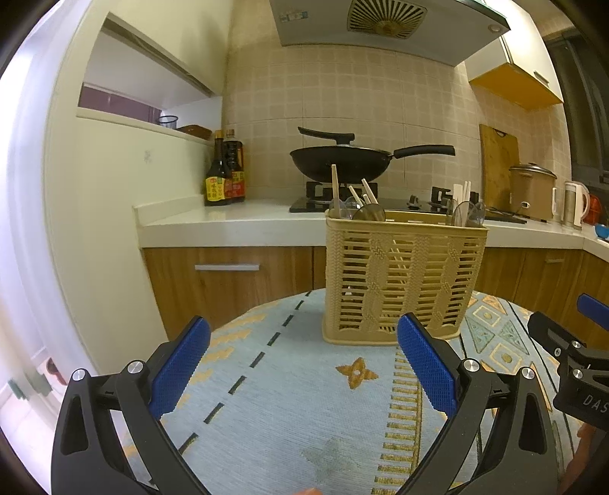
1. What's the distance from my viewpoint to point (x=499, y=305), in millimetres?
296 mm.
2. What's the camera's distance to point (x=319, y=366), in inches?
8.8 in.
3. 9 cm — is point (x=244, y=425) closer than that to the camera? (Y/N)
N.
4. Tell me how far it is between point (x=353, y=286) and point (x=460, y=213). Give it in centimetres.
17.2 cm.
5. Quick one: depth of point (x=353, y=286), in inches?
9.3 in.
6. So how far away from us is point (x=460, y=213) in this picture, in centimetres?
24.9 cm.
